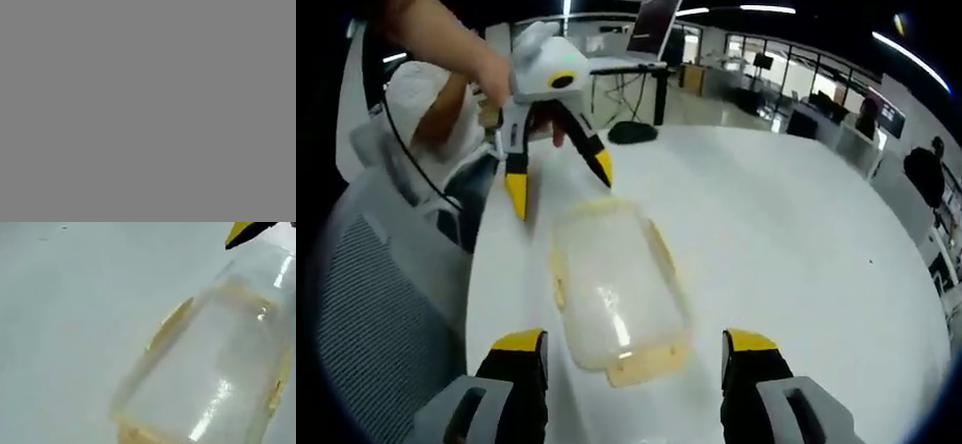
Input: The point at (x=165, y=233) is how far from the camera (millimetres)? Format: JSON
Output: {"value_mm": 385}
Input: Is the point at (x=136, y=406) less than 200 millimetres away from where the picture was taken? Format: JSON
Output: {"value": true}
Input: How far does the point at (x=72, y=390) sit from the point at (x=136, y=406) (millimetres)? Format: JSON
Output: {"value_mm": 57}
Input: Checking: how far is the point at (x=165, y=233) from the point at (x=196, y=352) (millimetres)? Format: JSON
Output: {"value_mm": 279}
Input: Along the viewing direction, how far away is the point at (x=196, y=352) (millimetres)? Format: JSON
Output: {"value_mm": 190}
